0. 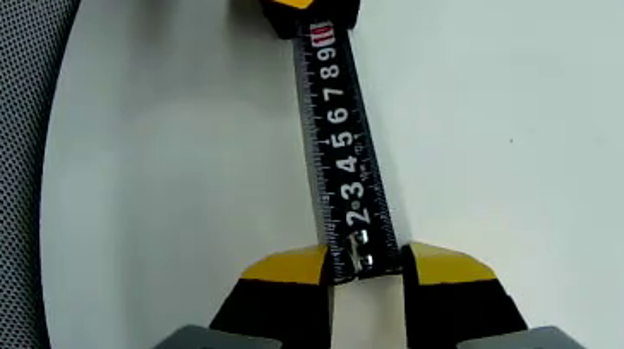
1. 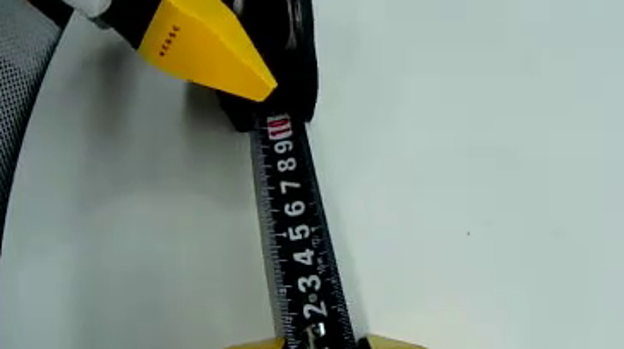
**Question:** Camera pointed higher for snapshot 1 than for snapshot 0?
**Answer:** yes

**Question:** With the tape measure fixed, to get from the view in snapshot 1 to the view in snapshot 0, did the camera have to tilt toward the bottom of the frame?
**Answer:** yes

